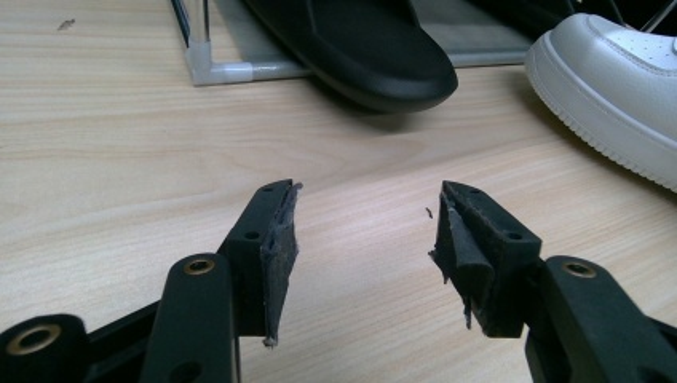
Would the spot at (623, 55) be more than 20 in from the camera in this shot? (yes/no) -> No
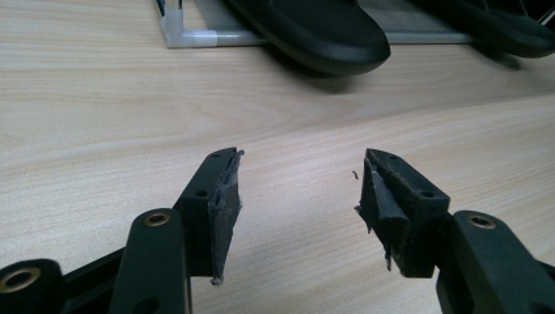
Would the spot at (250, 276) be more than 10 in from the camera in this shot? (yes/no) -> No
